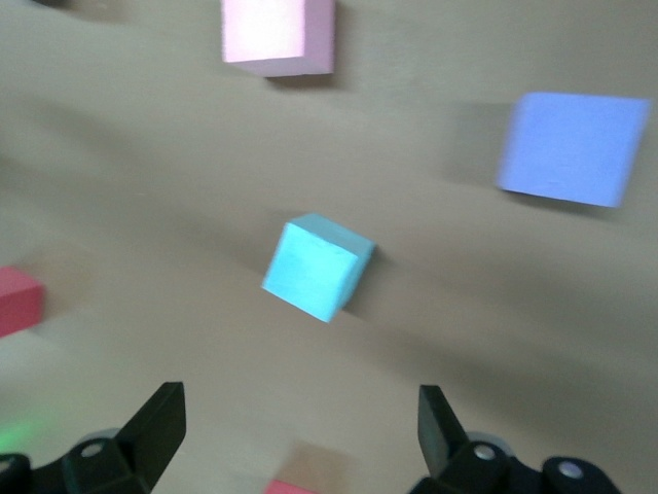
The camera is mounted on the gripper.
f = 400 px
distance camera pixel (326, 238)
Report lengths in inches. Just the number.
12.1
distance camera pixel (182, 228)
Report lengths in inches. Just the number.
16.5
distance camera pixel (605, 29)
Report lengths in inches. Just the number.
10.5
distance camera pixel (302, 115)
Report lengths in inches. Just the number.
13.9
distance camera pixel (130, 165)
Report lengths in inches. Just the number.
16.8
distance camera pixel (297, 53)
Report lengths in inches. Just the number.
11.0
